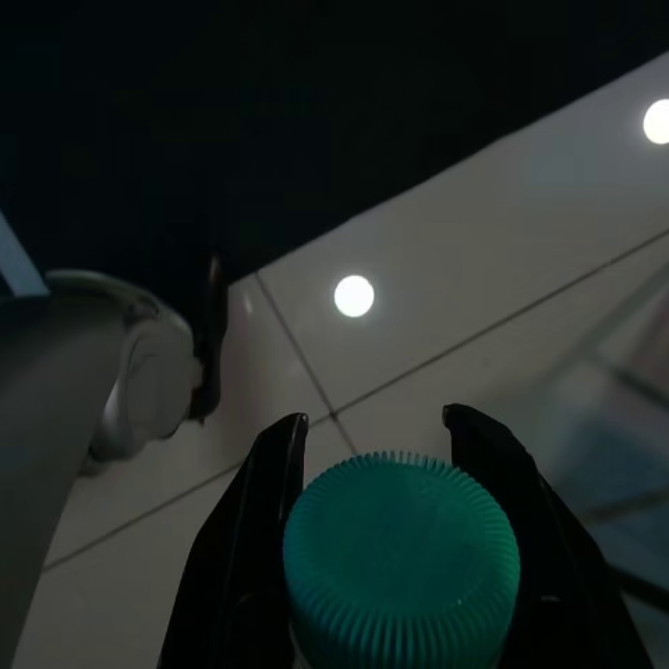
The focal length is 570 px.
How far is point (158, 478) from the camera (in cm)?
67.5
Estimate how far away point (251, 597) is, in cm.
6.7
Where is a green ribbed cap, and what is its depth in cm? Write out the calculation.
Location: (402, 549)
Endpoints: (285, 560), (519, 560)
Size in pixels = 519 - 285 = 234 px
Real size ≈ 2.9 cm
Distance = focal length * real size / size in pixels = 570 * 2.9 / 234 = 7.1 cm
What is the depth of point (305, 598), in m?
0.065
